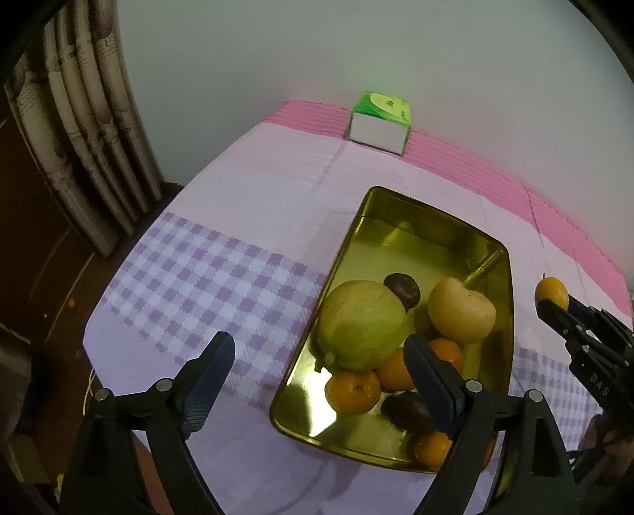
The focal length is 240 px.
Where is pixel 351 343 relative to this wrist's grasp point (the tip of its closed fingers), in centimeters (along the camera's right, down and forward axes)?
(2.1, 1.2, 1.5)

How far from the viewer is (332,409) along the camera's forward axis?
0.171 m

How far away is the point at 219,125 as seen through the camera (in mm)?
571

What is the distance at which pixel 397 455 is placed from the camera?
151mm

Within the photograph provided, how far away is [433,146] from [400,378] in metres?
0.429

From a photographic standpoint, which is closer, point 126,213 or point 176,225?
point 176,225

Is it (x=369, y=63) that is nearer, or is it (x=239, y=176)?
(x=239, y=176)

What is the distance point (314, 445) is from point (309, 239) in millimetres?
190

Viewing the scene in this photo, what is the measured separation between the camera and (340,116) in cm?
41.3

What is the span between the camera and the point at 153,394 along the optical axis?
61mm

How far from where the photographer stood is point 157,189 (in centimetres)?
86.1

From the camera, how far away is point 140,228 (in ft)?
2.750

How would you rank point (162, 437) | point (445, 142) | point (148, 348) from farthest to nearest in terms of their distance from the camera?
point (445, 142)
point (148, 348)
point (162, 437)

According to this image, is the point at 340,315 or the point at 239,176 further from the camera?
the point at 239,176

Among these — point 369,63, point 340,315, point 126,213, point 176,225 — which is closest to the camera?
point 340,315

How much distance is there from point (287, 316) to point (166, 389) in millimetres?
147

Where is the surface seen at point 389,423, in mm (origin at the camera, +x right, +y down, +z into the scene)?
(59, 128, 166)

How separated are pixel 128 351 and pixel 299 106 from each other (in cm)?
51.0

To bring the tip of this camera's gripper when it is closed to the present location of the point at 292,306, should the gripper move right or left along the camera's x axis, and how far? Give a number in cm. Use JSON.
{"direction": "left", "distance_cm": 2.2}

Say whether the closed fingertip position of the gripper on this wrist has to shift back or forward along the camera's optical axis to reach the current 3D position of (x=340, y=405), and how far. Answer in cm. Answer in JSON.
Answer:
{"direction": "forward", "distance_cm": 1.9}

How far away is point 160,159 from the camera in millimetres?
774

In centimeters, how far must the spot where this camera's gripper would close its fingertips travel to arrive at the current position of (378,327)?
4.2

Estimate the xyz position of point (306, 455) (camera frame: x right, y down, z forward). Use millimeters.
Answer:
(-9, 146, 149)

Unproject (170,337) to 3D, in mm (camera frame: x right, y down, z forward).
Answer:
(-134, 62, 187)

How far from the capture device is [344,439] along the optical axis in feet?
0.518

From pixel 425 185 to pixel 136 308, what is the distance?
40.1cm

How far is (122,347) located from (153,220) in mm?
911
